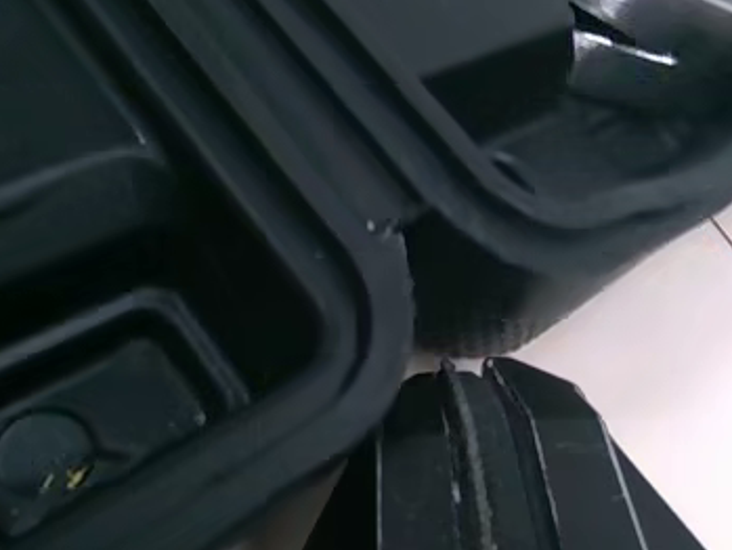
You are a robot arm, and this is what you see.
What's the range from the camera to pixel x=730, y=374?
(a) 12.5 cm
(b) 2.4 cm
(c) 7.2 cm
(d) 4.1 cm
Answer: (a) 12.5 cm
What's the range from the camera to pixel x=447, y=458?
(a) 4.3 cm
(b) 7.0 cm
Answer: (b) 7.0 cm
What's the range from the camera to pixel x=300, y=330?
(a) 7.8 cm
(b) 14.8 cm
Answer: (a) 7.8 cm
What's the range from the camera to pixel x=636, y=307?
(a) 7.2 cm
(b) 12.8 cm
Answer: (b) 12.8 cm
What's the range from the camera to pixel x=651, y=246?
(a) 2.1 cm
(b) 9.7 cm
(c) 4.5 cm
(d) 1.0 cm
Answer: (b) 9.7 cm
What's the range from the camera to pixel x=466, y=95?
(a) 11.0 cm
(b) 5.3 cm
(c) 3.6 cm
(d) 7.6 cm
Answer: (a) 11.0 cm
